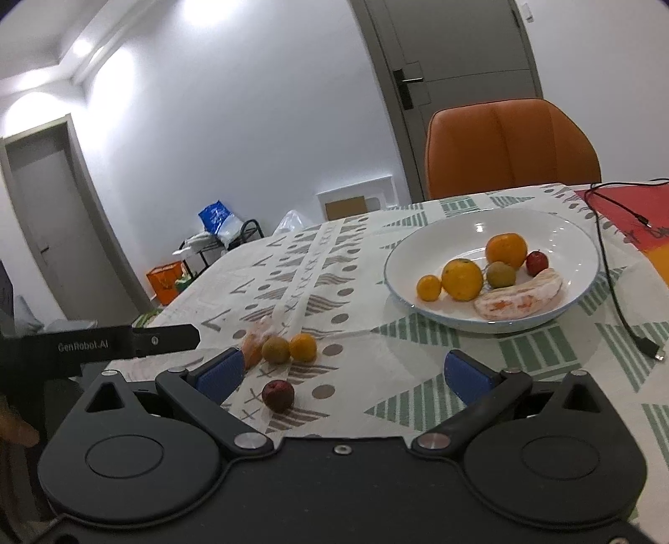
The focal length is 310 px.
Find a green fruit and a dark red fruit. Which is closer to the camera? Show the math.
Green fruit: pixel (275, 350), depth ≈ 27.2 cm
Dark red fruit: pixel (278, 396), depth ≈ 22.2 cm
Depths: 22.2 < 27.2
Closer: dark red fruit
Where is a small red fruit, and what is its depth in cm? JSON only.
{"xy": [537, 263], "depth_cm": 25.3}
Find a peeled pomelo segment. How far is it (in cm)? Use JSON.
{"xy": [519, 295], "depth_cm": 21.6}
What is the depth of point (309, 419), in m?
0.212
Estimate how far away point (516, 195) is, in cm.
45.4
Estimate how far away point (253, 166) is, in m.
1.844
